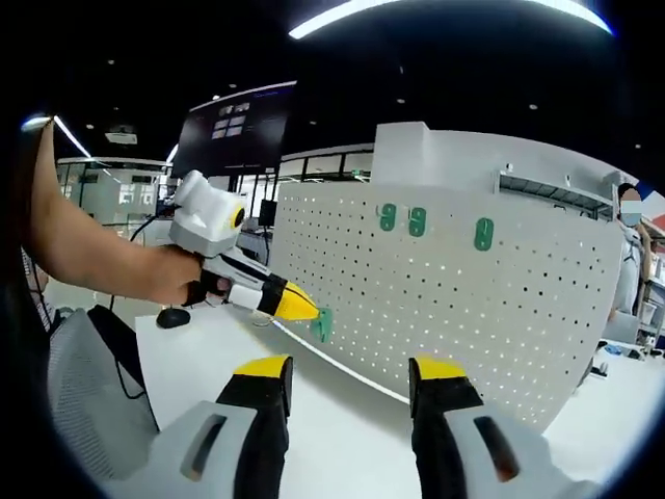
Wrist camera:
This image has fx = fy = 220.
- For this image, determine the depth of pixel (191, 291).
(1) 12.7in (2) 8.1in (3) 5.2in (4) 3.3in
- (2)
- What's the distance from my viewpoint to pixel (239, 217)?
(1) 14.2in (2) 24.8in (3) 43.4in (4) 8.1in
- (4)
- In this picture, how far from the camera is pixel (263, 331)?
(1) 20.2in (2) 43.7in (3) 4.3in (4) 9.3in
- (1)
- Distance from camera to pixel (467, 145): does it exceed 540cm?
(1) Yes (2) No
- (2)
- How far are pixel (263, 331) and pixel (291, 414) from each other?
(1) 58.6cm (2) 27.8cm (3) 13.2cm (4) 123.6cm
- (2)
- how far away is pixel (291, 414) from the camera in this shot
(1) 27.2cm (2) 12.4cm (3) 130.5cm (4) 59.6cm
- (1)
